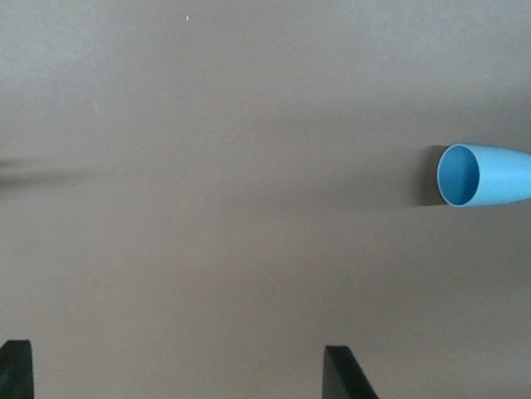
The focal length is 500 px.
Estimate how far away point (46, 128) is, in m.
0.592
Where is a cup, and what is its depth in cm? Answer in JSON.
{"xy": [476, 174], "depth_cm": 60.1}
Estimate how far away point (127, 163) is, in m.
0.609
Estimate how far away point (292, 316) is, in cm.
67.3
